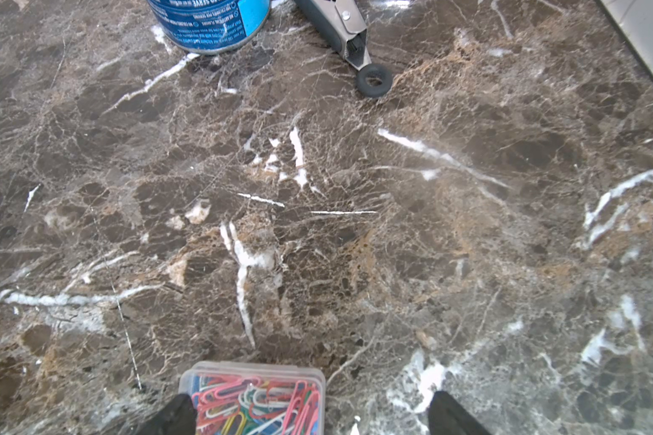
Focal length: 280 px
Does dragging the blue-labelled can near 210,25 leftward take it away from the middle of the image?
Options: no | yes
yes
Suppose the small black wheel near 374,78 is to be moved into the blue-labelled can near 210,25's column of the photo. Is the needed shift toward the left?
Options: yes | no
yes
